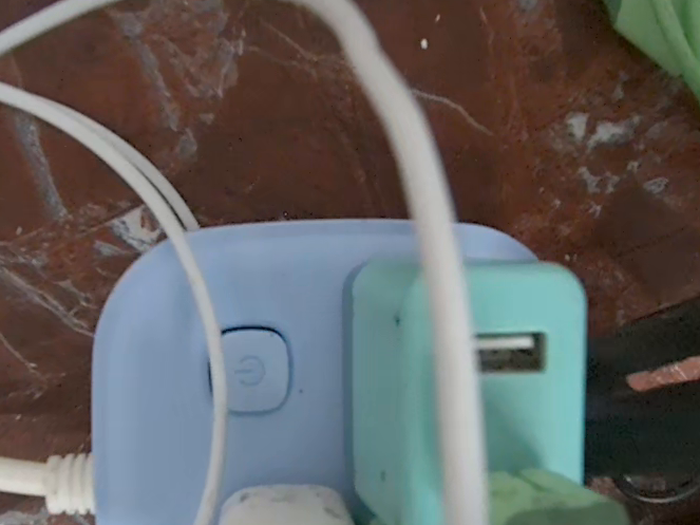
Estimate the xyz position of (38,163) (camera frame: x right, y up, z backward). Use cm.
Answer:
(-7.0, 2.0, -15.7)

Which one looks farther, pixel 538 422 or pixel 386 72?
pixel 386 72

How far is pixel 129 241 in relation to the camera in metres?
0.161

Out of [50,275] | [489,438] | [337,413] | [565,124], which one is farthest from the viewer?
[565,124]

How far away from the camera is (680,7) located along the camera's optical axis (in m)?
0.174

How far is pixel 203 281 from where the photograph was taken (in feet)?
0.436

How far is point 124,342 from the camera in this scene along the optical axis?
131 millimetres

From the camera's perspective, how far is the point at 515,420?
97 mm

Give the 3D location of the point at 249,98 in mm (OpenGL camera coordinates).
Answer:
(-24, 34, -167)

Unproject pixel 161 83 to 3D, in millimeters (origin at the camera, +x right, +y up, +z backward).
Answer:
(-43, 37, -162)

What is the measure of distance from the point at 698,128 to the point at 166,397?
0.146 metres

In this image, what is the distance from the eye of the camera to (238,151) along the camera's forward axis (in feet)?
0.544

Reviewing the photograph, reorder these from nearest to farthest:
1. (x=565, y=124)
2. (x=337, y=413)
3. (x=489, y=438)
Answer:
1. (x=489, y=438)
2. (x=337, y=413)
3. (x=565, y=124)

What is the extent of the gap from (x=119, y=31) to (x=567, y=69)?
0.348ft

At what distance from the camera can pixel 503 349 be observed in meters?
0.098

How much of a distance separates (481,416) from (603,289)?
0.334 feet

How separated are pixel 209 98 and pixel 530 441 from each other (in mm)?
105

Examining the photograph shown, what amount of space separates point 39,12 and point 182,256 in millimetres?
66

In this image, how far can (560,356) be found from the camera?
0.098 metres

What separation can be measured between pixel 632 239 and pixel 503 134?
0.139ft

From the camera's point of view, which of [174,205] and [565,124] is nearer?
[174,205]

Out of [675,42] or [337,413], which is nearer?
[337,413]

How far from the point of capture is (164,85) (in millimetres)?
162
